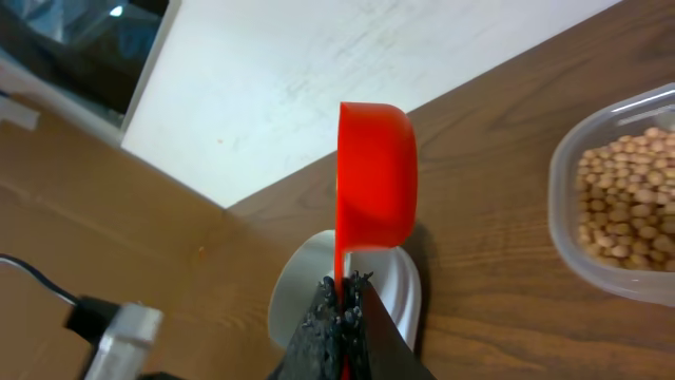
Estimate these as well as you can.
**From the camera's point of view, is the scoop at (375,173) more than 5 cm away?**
yes

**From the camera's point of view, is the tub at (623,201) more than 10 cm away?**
yes

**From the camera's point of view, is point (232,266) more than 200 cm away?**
no

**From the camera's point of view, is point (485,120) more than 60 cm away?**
no

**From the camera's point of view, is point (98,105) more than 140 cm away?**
no

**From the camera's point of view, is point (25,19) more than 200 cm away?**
no

